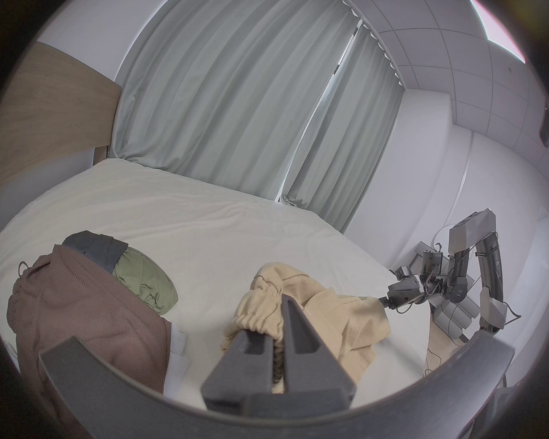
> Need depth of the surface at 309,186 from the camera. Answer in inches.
About 59.6in.
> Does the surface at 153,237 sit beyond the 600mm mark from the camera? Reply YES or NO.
NO
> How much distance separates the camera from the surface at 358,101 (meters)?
I'd say 1.224m.
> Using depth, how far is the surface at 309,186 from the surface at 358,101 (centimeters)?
Roughly 113.8cm in a straight line.
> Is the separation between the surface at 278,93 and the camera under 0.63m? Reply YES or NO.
NO
